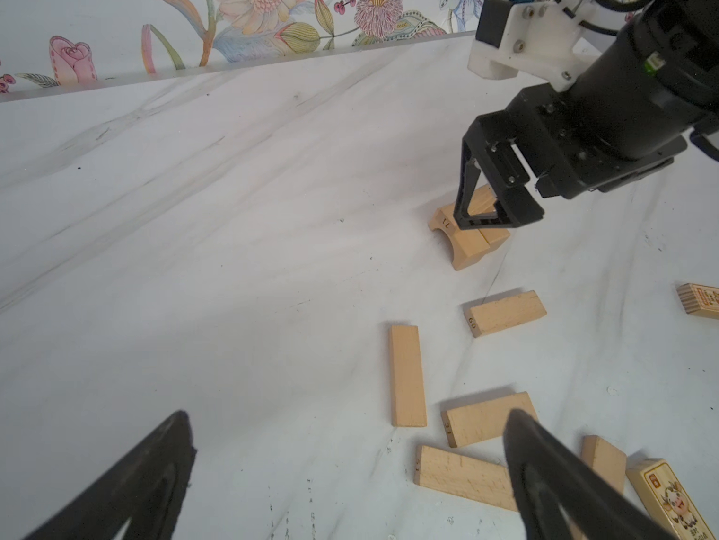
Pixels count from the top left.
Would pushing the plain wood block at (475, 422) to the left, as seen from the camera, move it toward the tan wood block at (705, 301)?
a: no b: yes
a

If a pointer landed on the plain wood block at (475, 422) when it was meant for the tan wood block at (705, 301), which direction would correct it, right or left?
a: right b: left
a

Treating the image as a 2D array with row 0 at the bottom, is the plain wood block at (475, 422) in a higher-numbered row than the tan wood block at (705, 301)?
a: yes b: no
b

